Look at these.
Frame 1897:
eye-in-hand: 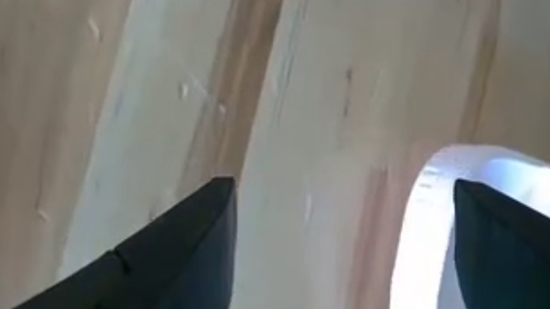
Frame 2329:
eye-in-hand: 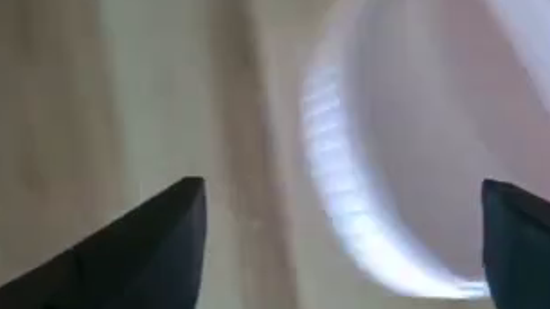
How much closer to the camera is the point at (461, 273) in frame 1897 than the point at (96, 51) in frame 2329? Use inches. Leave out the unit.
2.6

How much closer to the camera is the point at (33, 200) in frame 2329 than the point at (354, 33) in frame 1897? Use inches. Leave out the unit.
1.0

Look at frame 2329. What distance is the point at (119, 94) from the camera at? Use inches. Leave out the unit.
6.6

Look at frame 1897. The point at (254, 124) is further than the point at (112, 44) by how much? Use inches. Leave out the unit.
1.0

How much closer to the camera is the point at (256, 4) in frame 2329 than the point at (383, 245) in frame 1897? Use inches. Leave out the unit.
1.1

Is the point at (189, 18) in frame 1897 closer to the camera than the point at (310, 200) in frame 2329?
yep

